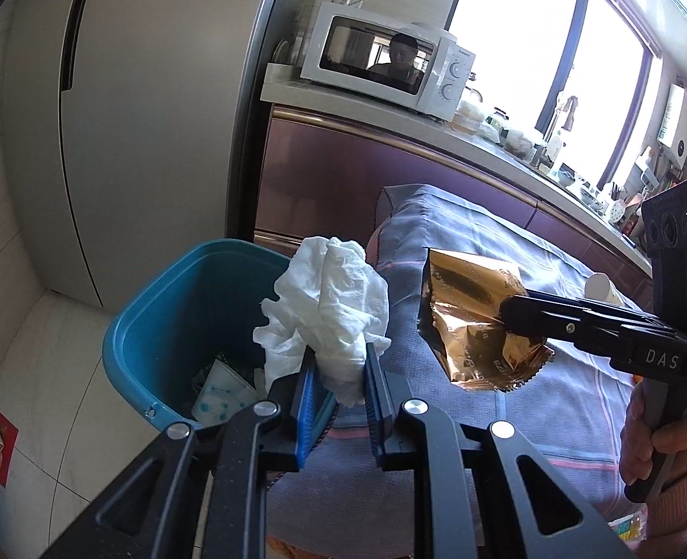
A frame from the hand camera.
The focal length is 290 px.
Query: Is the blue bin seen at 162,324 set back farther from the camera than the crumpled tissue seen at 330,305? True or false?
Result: true
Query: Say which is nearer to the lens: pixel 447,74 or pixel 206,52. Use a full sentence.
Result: Comparing pixel 447,74 with pixel 206,52, the nearer to the camera is pixel 206,52.
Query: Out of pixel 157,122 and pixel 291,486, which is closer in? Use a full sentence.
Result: Comparing pixel 157,122 and pixel 291,486, the smaller distance from the camera belongs to pixel 291,486.
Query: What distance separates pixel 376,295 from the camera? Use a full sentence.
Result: The depth of pixel 376,295 is 12.9 cm.
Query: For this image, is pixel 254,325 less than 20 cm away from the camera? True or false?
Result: false
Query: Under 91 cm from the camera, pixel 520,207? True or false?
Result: true
